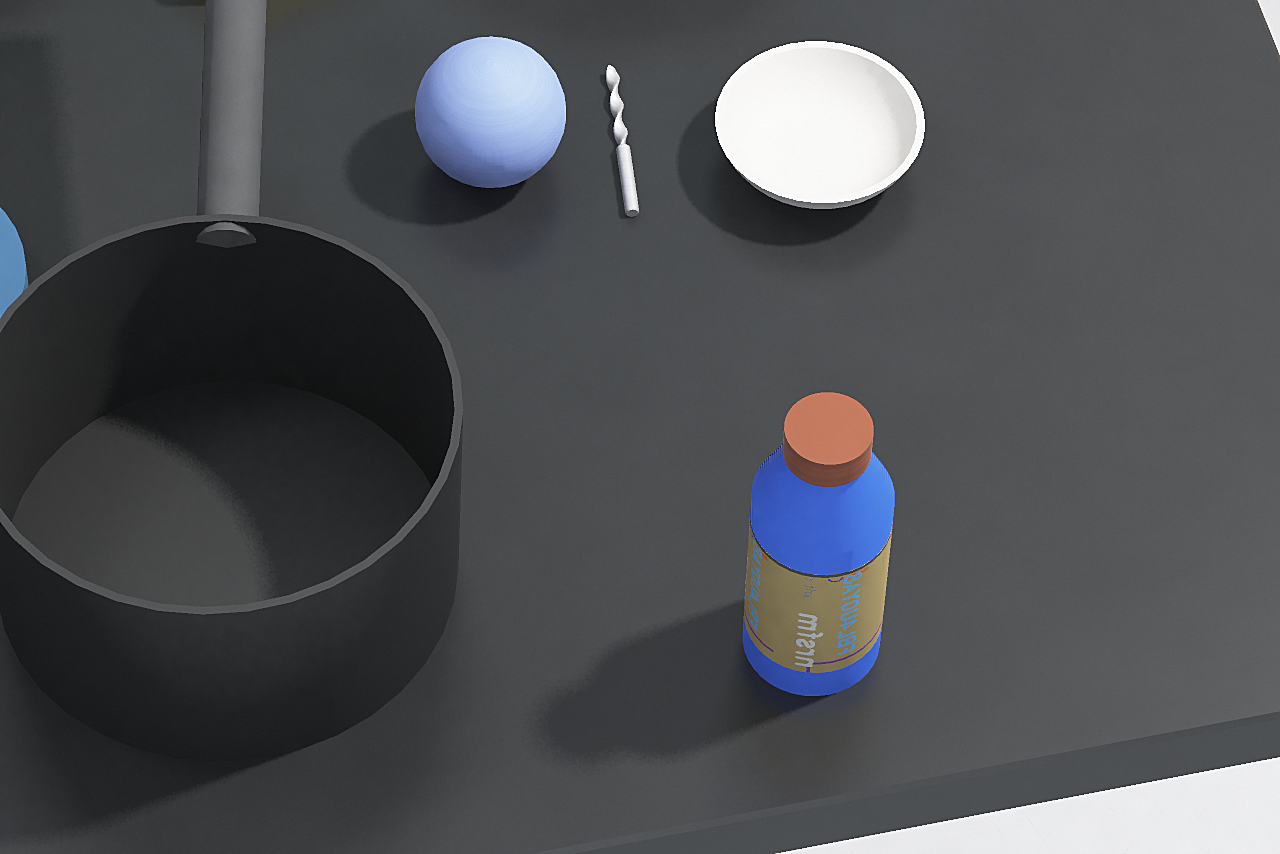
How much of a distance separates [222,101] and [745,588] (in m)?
0.255

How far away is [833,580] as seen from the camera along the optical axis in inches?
67.27

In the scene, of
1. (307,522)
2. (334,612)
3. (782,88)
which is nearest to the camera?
(334,612)

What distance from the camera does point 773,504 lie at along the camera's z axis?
1.696 metres

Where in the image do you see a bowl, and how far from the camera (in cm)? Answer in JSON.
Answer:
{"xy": [819, 124], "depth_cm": 191.5}

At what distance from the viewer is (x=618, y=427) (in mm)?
1834

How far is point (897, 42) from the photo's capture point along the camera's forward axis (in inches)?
76.59

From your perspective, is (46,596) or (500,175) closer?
(46,596)

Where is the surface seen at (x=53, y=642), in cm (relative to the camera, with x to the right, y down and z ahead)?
(-20.1, 7.4, 171.9)

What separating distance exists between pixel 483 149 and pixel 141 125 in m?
0.143

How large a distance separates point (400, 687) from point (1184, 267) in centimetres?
34.7

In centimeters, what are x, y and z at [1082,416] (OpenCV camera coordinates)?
(16.2, -0.4, 184.1)

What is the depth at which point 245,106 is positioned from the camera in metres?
1.788

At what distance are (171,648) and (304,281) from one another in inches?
6.48

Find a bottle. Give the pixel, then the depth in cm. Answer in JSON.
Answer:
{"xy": [818, 550], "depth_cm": 169.5}

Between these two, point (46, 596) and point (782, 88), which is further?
point (782, 88)

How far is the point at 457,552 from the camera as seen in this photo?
1.776 metres

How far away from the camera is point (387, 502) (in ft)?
5.929

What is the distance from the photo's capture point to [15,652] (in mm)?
1770
